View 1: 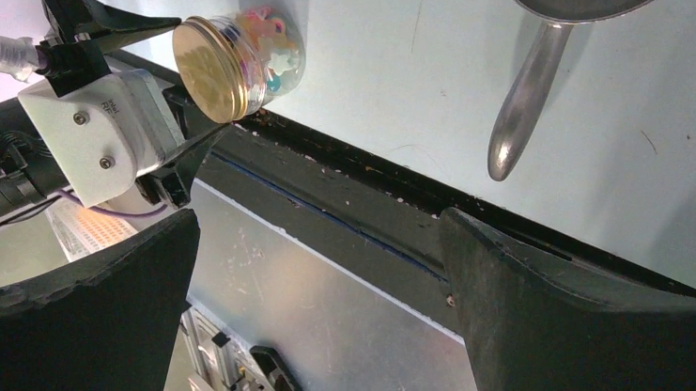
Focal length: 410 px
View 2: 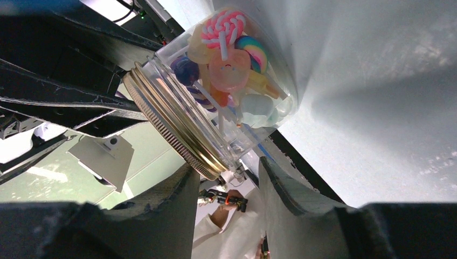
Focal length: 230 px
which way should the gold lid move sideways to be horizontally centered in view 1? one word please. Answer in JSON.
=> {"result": "right"}
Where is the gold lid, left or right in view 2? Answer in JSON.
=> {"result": "left"}
